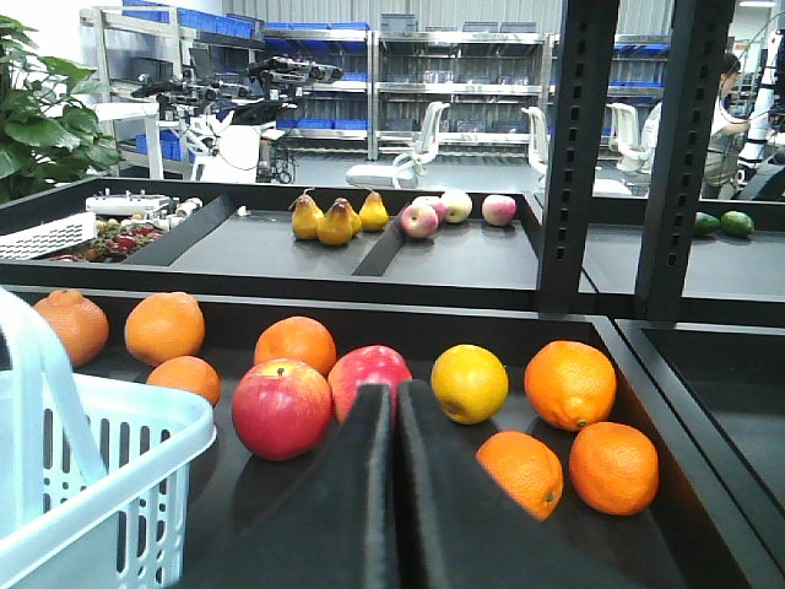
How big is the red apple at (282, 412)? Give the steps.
Actual size: about 9.4 cm
Edge pixels: (282, 360), (282, 459)
Apparent size = 459 - 360 = 99 px
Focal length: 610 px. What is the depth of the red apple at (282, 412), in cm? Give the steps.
Depth = focal length * actual size / apparent size = 610 * 9.4 / 99 = 57.9 cm
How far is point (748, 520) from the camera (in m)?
0.430
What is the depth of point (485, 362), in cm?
64.0
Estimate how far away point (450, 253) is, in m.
1.280
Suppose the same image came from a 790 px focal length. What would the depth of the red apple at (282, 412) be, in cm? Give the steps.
Depth = focal length * actual size / apparent size = 790 * 9.4 / 99 = 75.0 cm
